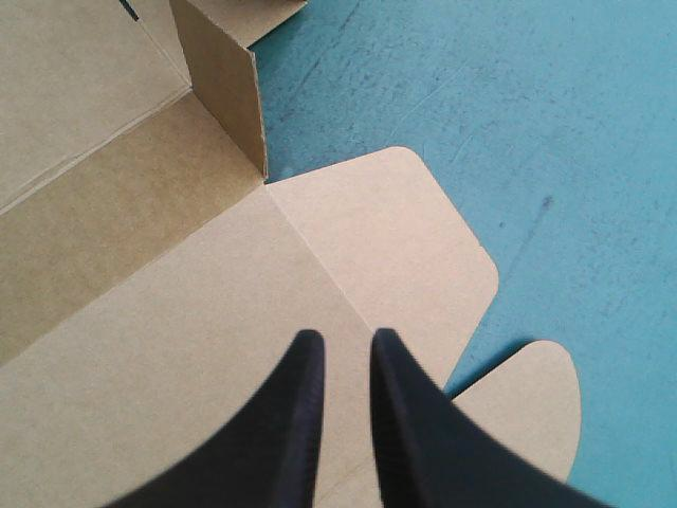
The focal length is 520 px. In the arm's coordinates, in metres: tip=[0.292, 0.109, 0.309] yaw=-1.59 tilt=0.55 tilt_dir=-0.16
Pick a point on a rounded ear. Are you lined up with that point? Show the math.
Rounded ear: pixel (413, 234)
Going straight down, the gripper lands at: (307, 338)
Error right in the picture ≈ 0.071 m
Error up in the picture ≈ 0.071 m
Picture right, in the arm's axes = (cos(yaw), sin(yaw)) = (cos(-1.59), sin(-1.59)) = (-0.019, -1.000)
Picture up, in the arm's axes = (-sin(yaw), cos(yaw)) = (1.000, -0.019)
Move = error right × picture right + error up × picture up = 0.071 × (-0.019, -1.000) + 0.071 × (1.000, -0.019) = (0.070, -0.072) m
New position = tip + move = (0.292, 0.109) + (0.070, -0.072) = (0.362, 0.037) m
Length of the move = √(0.070² + (-0.072)²) = 0.100 m
Lined up (within 0.02 m)? 0.100 ≥ 0.02, so no
